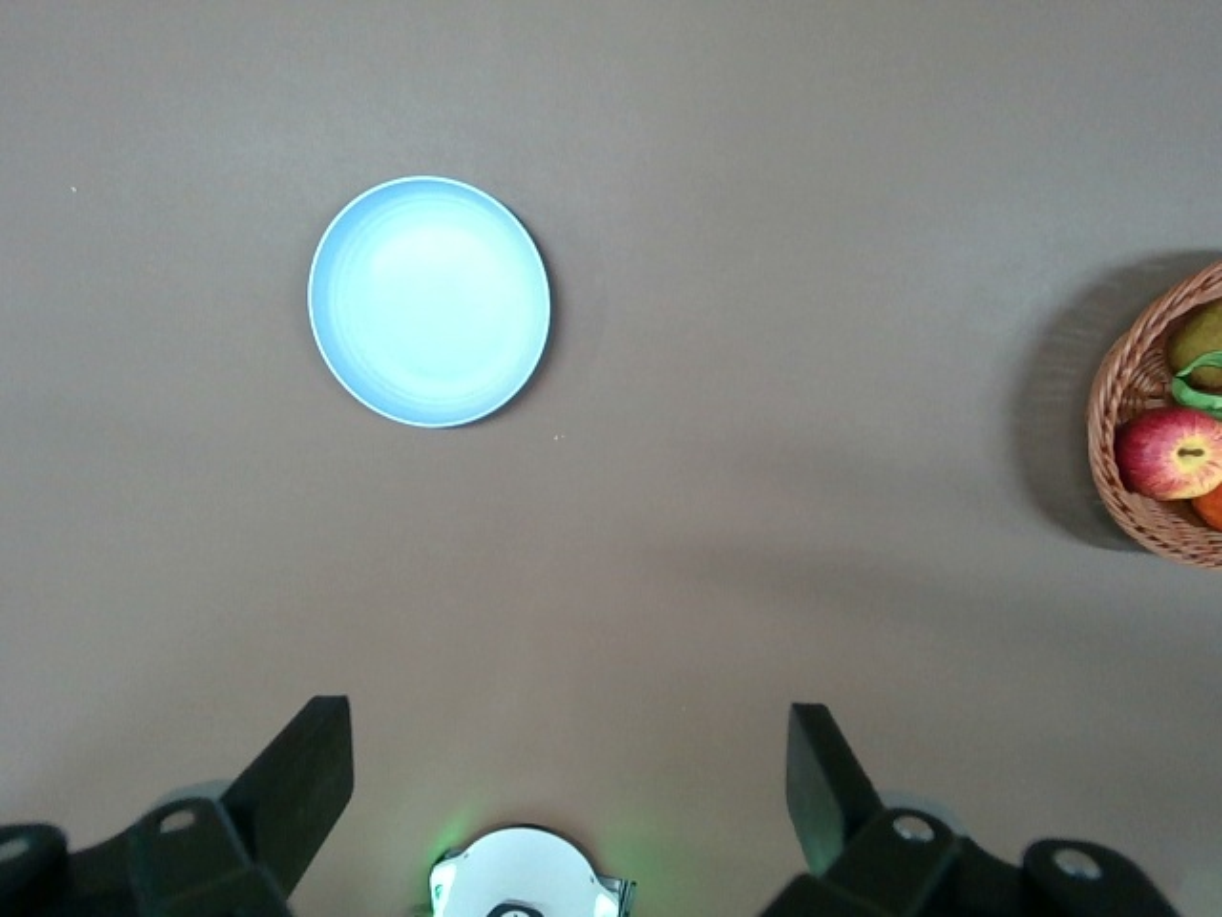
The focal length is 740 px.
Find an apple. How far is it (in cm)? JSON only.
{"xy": [1169, 449], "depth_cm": 54.0}
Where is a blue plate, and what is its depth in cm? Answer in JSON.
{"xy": [430, 304], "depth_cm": 61.6}
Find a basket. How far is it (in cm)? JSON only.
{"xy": [1131, 386], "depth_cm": 58.9}
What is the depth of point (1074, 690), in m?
0.665
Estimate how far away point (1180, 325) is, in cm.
56.4
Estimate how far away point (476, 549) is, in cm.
66.6
